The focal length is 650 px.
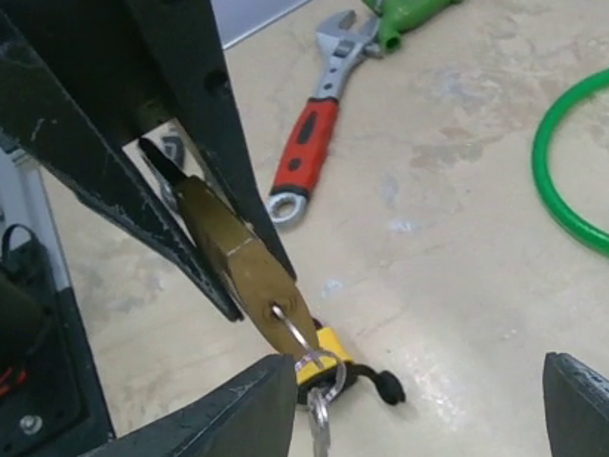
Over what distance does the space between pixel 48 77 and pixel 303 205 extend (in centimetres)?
34.8

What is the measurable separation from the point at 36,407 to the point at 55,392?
16mm

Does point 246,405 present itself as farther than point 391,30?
No

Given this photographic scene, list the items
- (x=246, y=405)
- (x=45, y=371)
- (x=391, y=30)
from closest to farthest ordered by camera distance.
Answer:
(x=246, y=405) < (x=45, y=371) < (x=391, y=30)

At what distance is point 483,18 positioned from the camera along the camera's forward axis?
0.59 m

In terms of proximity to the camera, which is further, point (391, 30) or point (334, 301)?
point (391, 30)

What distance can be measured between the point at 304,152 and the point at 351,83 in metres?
0.10

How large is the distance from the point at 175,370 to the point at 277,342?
300mm

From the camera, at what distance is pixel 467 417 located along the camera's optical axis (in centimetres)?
37.5

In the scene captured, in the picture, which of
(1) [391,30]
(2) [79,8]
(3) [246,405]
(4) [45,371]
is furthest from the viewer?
(1) [391,30]

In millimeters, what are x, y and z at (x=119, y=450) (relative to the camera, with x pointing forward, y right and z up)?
(91, -24, -30)

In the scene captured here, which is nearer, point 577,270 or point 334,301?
point 577,270

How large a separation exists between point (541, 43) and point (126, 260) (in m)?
0.40

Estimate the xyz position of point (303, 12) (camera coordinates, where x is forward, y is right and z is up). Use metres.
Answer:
(0.697, 0.001, 0.225)

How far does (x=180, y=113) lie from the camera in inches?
8.09

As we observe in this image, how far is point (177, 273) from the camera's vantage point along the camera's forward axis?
53.8 cm

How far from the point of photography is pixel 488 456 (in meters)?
0.36

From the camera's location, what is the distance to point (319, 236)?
50.4cm

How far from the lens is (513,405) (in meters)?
0.37

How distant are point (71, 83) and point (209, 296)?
0.08 metres

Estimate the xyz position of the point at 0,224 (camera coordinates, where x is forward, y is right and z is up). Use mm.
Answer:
(662, -279, 2)

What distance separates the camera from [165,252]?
22.2cm

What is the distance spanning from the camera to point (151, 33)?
0.18m
